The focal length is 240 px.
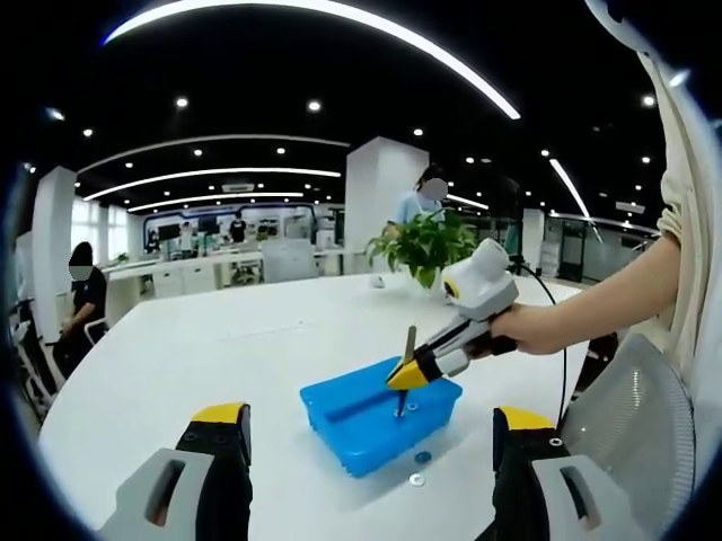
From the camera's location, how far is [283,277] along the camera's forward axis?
1.737 meters

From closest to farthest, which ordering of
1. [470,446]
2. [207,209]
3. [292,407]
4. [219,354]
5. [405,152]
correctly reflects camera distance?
[470,446], [292,407], [219,354], [405,152], [207,209]

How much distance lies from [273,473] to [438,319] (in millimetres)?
575

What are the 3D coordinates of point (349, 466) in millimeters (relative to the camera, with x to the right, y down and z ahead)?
(-25, 167, 186)

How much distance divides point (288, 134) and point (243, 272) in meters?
2.672

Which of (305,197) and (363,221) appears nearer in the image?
(363,221)

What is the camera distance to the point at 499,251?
0.224 meters

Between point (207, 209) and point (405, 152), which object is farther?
point (207, 209)

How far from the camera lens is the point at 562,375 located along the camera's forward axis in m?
0.340

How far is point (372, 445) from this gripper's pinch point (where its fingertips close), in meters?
0.106

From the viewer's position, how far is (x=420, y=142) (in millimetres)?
3363

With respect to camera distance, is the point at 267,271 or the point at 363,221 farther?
the point at 363,221

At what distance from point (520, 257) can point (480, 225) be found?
3.137m

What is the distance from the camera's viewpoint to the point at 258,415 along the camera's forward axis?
0.269m

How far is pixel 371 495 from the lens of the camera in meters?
0.170

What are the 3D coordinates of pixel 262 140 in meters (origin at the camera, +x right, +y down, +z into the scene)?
(-1.971, -2.695, 3.203)

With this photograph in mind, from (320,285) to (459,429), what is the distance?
89.1cm

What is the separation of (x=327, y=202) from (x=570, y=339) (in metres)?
5.733

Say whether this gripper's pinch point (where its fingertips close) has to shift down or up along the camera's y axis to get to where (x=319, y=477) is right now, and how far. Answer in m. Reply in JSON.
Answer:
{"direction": "down", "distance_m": 0.132}

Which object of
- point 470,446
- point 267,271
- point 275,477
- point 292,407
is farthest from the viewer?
point 267,271

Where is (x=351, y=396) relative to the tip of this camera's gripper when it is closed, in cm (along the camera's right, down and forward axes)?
(-3.5, 8.0, 18.4)

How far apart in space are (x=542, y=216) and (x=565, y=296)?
512.9cm

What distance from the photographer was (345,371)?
403 mm

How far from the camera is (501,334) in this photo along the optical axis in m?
0.228

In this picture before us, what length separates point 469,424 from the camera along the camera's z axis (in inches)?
10.47

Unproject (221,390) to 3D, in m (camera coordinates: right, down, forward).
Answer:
(-0.248, 0.157, 0.305)

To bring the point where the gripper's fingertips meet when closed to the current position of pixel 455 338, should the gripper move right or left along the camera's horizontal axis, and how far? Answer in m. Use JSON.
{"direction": "right", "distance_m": 0.085}
